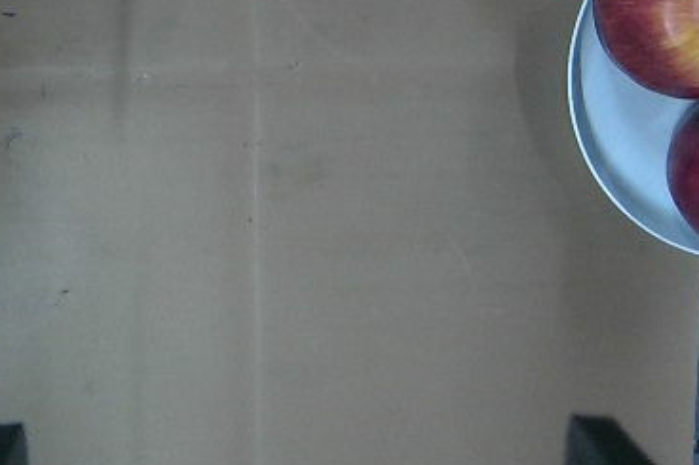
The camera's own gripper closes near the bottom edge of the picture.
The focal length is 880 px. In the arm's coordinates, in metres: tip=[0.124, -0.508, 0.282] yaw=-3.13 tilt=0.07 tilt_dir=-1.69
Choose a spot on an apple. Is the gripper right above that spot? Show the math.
Apple: at (698, 4)
Where the gripper would land: (251, 219)
Gap right in the image ≈ 0.183 m
Gap up in the image ≈ 0.094 m
Image right, in the arm's axes = (cos(yaw), sin(yaw)) = (cos(-3.13), sin(-3.13)) = (-1.000, -0.012)
Image up, in the arm's axes = (-sin(yaw), cos(yaw)) = (0.012, -1.000)
Move = gap right · image right + gap up · image up = 0.183 · (-1.000, -0.012) + 0.094 · (0.012, -1.000) = (-0.182, -0.096) m
New position = tip + move = (0.124, -0.508) + (-0.182, -0.096) = (-0.058, -0.604) m
Distance to move = √((-0.182)² + (-0.096)²) = 0.206 m
Lined up (within 0.02 m)? 0.206 ≥ 0.02, so no
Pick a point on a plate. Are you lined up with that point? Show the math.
Plate: at (625, 122)
Where the gripper would land: (251, 219)
Gap right in the image ≈ 0.183 m
Gap up in the image ≈ 0.044 m
Image right, in the arm's axes = (cos(yaw), sin(yaw)) = (cos(-3.13), sin(-3.13)) = (-1.000, -0.012)
Image up, in the arm's axes = (-sin(yaw), cos(yaw)) = (0.012, -1.000)
Move = gap right · image right + gap up · image up = 0.183 · (-1.000, -0.012) + 0.044 · (0.012, -1.000) = (-0.182, -0.046) m
New position = tip + move = (0.124, -0.508) + (-0.182, -0.046) = (-0.058, -0.554) m
Distance to move = √((-0.182)² + (-0.046)²) = 0.188 m
Lined up (within 0.02 m)? 0.188 ≥ 0.02, so no
